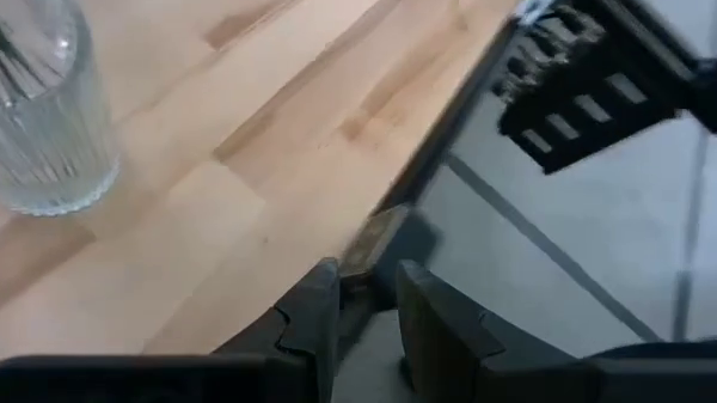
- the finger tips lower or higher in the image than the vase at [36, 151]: lower
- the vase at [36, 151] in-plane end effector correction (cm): left: 11.4, then up: 3.0
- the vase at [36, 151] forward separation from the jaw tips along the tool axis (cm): 3.5
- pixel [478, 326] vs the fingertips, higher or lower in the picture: lower
